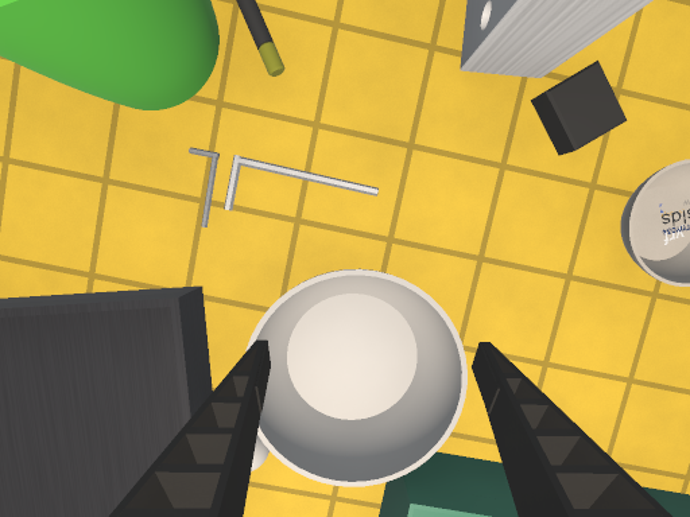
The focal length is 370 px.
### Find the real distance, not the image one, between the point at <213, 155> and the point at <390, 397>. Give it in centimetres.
Approx. 17.3 cm.

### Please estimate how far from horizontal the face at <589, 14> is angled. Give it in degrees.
Approx. 90 degrees.

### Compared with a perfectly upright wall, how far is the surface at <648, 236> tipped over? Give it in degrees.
Approx. 90 degrees.

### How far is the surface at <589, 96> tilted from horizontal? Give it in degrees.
Approx. 0 degrees.

